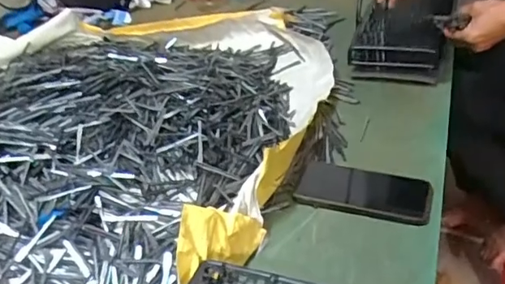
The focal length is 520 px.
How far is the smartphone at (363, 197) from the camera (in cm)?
64.9
